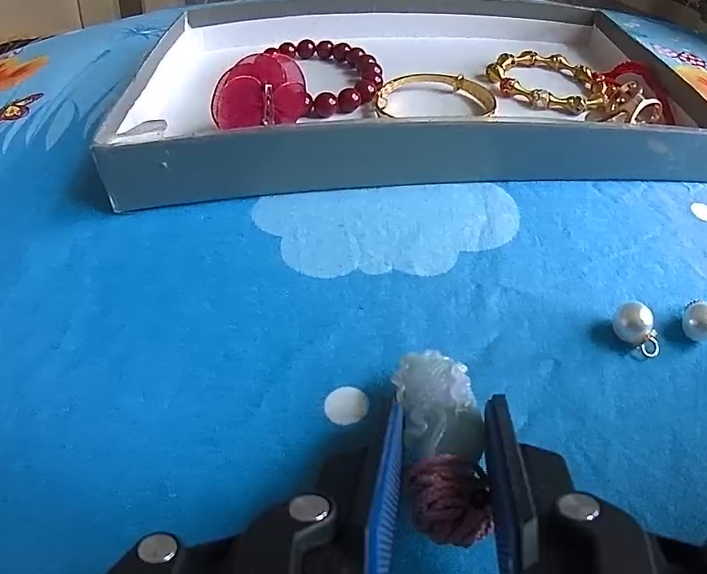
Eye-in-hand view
Camera distance of the spot at pixel (87, 373)? Answer: Measured from the camera, the spot at pixel (87, 373) is 14.7 cm away.
Which is nearest the camera out of the spot at pixel (663, 490) and the spot at pixel (467, 165)? Answer: Between the spot at pixel (663, 490) and the spot at pixel (467, 165), the one closer to the camera is the spot at pixel (663, 490).
Depth of the spot at pixel (207, 362) from the viewer? Answer: Measured from the camera, the spot at pixel (207, 362) is 15.0 cm away.
Out of the spot at pixel (637, 301) and the spot at pixel (600, 113), which one is the farther away? Answer: Measured from the camera, the farther of the spot at pixel (637, 301) and the spot at pixel (600, 113) is the spot at pixel (600, 113).
In this photo, does the spot at pixel (664, 211) lie less than 30 cm from the point the shot was taken from? Answer: Yep
